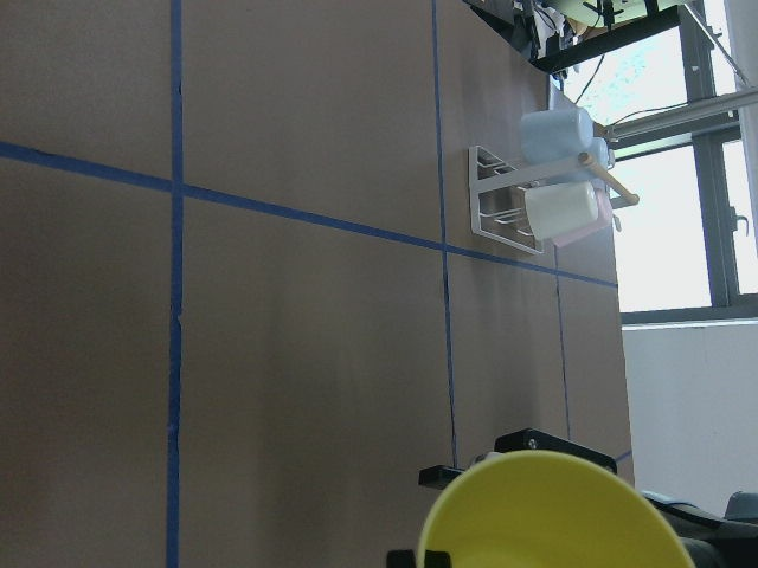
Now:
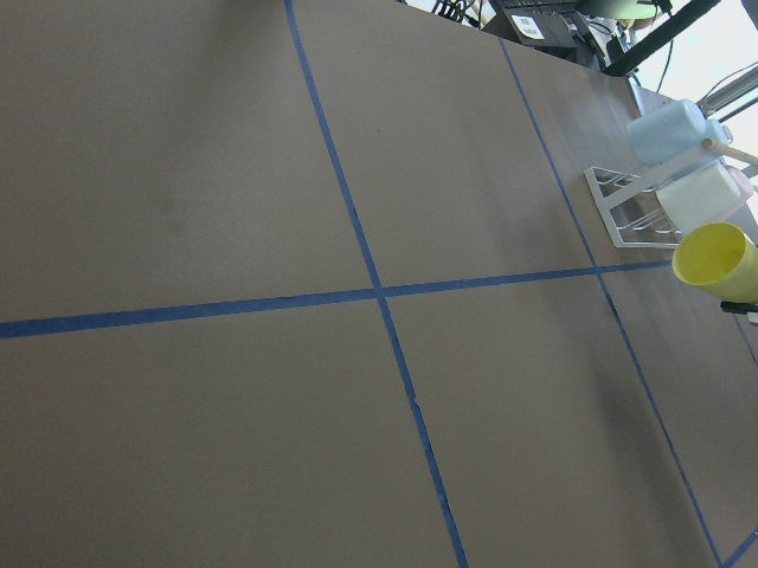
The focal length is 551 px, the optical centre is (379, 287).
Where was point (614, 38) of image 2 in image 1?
[556, 35]
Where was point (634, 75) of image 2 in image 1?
[560, 78]
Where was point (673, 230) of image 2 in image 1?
[533, 234]
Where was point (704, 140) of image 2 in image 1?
[582, 153]
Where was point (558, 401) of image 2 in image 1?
[351, 362]
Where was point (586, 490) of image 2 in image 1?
[347, 454]
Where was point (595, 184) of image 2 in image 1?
[474, 163]
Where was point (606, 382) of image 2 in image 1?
[410, 357]
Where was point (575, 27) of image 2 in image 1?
[521, 7]
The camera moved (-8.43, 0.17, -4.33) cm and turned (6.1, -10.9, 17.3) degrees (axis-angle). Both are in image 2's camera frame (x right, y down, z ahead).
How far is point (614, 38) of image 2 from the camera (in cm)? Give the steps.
Match in image 1: (556, 35)
Lens distortion: small
With the camera's turn undone = (556, 35) rotated by (-6.1, 10.9, -17.3) degrees = (588, 31)
Disparity in x = 588 - 614 = -26 px
Pixels from centre = 588 - 379 = 209 px
Depth = (focal length * move right - pixels from centre * move ahead) / disparity = (551 * (-8.43) - 209 * (-4.33)) / (-26) = (-4644.93 - (-904.97)) / (-26) = -3739.96 / (-26) = 143.8 cm
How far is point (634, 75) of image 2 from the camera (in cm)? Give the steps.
Match in image 1: (560, 78)
Lens distortion: small
With the camera's turn undone = (560, 78) rotated by (-6.1, 10.9, -17.3) degrees = (607, 69)
Disparity in x = 607 - 634 = -27 px
Pixels from centre = 607 - 379 = 228 px
Depth = (focal length * move right - pixels from centre * move ahead) / disparity = (551 * (-8.43) - 228 * (-4.33)) / (-27) = (-4644.93 - (-987.24)) / (-27) = -3657.69 / (-27) = 135.5 cm
